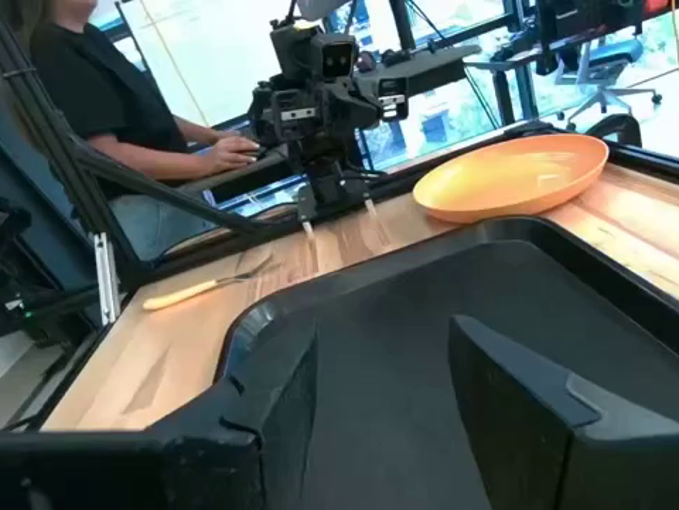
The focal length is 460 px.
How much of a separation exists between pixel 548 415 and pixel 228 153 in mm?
1133

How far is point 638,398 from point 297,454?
0.276 m

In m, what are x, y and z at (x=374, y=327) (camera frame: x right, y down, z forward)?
(0.033, 0.070, 0.439)

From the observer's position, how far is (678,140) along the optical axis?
8.710 feet

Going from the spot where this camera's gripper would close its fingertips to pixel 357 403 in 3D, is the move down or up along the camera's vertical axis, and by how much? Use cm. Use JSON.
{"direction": "down", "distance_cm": 9.6}

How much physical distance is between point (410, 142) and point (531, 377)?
3231 mm

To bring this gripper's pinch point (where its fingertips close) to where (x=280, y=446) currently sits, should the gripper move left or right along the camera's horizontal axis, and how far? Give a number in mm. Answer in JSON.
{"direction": "left", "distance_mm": 21}

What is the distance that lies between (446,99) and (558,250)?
9.483ft

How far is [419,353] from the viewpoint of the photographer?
0.382m

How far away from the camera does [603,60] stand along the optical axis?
3.152 meters

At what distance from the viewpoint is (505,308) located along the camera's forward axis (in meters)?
0.398

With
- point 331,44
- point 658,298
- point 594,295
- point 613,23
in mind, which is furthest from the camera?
point 613,23

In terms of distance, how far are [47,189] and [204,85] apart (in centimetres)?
121.3

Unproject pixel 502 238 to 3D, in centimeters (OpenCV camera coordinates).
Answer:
(18.1, -1.8, 50.5)

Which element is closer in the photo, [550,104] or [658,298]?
[658,298]

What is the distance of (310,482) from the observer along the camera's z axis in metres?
0.303

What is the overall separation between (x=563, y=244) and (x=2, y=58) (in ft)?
2.395

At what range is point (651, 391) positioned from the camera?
0.907 feet

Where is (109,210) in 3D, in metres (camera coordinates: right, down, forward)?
(-0.365, -0.071, 0.731)

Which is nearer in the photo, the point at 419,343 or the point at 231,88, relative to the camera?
the point at 419,343

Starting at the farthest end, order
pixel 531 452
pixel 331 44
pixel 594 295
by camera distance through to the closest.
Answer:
pixel 331 44, pixel 594 295, pixel 531 452

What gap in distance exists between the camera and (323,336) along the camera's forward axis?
1.496 ft

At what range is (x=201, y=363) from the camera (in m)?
0.492

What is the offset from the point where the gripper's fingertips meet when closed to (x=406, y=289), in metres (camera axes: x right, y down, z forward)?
(0.059, 0.018, 0.372)

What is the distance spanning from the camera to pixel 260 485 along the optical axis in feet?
0.192

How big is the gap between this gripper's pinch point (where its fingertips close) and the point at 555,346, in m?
0.276
